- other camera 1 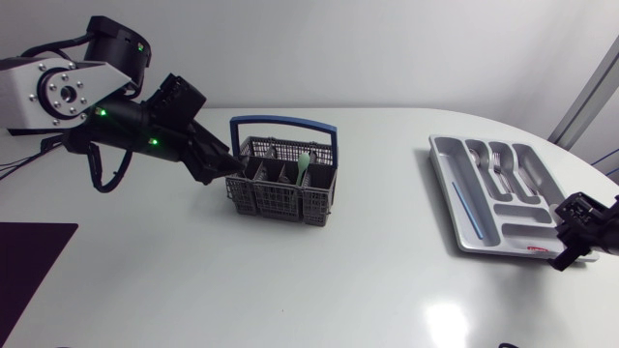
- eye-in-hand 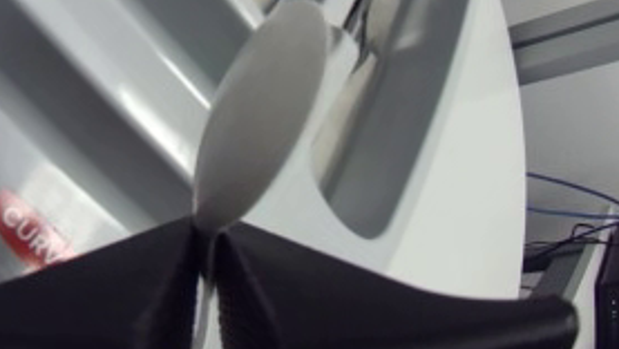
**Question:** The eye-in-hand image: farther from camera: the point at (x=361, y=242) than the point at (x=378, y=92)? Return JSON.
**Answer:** {"result": false}

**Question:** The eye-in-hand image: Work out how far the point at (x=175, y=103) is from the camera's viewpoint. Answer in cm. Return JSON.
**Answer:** {"result_cm": 16.8}

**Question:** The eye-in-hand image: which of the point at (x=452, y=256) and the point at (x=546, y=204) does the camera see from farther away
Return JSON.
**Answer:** {"result": "point at (x=546, y=204)"}

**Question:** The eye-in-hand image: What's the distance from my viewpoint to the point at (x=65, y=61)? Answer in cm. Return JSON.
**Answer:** {"result_cm": 11.5}

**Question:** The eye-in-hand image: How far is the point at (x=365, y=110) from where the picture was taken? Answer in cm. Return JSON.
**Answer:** {"result_cm": 26.0}

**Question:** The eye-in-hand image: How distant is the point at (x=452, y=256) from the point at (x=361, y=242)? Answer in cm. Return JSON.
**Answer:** {"result_cm": 17.4}

